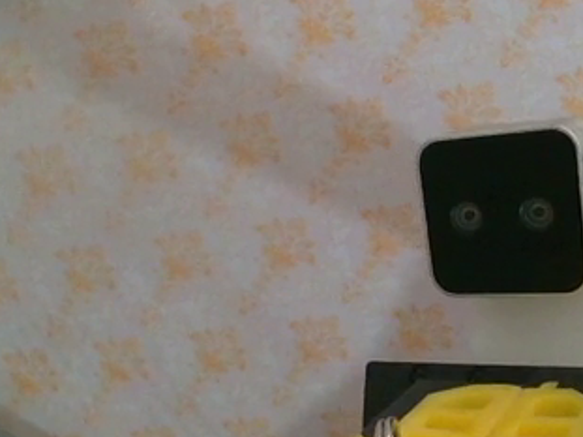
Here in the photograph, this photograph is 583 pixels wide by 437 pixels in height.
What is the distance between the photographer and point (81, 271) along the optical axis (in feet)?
2.30

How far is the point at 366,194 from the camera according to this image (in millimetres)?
633

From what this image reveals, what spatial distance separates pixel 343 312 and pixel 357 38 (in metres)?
0.24

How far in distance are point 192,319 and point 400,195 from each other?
8.87 inches

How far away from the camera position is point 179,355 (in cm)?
70.5

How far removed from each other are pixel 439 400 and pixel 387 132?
0.47 metres

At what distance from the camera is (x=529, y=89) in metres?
0.58

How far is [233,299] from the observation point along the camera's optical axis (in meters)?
0.68

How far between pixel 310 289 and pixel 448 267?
480mm

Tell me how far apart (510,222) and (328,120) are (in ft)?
1.50

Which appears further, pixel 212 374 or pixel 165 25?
pixel 212 374

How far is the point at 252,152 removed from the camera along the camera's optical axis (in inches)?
25.34

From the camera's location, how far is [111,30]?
0.64 metres

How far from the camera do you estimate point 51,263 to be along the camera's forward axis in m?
0.71

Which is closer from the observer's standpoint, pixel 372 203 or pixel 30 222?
pixel 372 203

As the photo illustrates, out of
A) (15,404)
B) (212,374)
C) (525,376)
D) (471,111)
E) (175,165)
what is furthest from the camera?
(15,404)

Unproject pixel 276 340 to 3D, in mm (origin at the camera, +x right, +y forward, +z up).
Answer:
(-13, 682, -112)

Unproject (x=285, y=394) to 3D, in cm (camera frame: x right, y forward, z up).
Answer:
(-0.4, 69.3, -16.6)

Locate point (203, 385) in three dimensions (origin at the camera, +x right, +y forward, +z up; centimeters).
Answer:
(-8.2, 70.7, -15.8)

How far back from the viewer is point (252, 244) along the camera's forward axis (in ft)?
2.18

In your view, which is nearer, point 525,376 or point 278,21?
point 525,376

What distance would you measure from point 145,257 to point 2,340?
172 millimetres

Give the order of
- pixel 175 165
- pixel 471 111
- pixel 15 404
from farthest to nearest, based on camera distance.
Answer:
pixel 15 404 → pixel 175 165 → pixel 471 111
